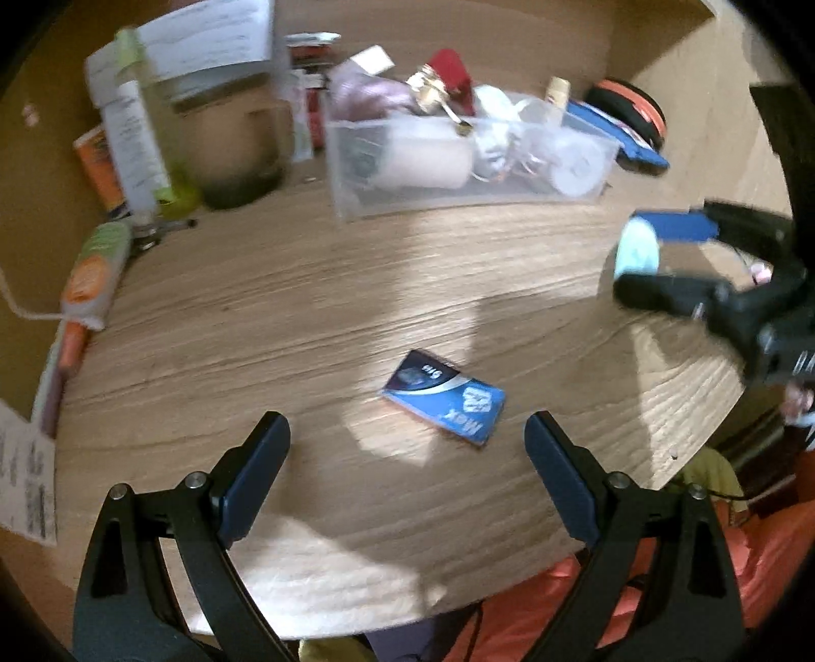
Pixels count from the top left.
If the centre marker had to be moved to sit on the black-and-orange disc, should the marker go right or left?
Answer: Right.
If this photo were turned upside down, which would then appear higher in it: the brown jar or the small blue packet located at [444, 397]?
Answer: The small blue packet.
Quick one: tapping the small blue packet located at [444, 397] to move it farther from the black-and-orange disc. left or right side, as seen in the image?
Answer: Right.
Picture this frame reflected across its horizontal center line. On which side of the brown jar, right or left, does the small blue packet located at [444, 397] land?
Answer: Right.
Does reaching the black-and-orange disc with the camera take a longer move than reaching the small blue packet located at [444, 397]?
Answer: Yes.
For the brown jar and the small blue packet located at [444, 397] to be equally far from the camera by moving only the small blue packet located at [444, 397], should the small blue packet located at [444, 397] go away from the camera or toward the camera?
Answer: Away from the camera.
